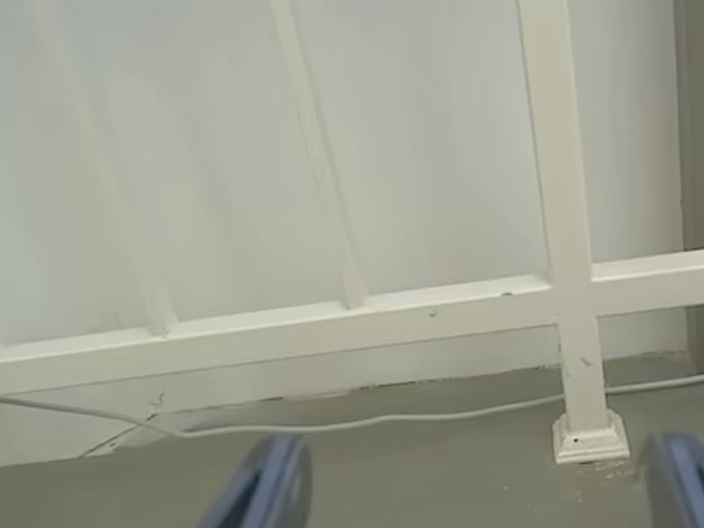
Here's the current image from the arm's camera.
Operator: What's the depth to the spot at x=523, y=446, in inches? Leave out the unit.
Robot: 33
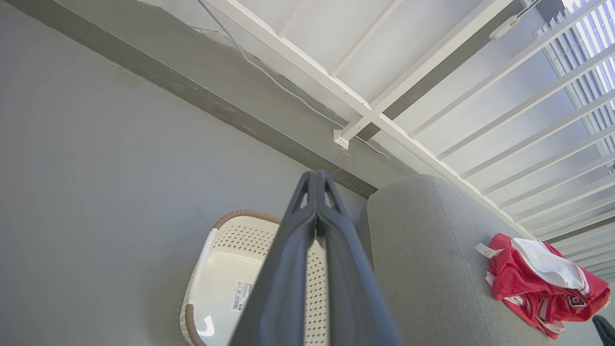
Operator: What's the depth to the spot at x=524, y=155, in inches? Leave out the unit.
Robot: 40
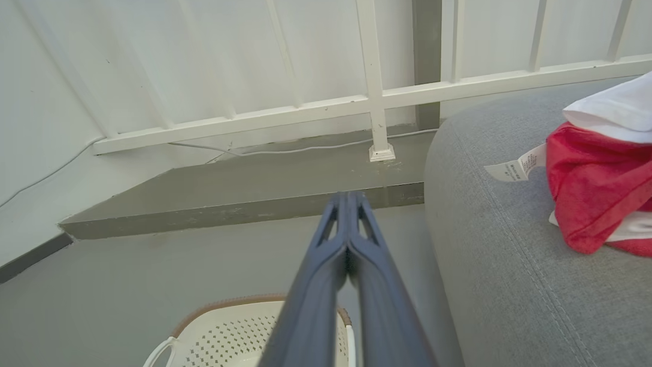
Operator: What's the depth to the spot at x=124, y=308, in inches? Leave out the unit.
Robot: 28
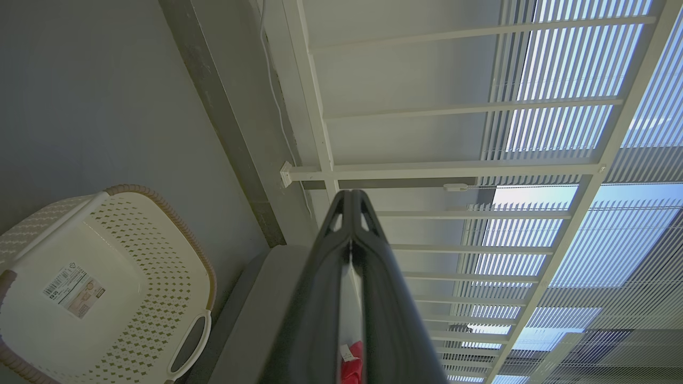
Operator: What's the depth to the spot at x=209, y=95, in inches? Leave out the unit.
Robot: 25
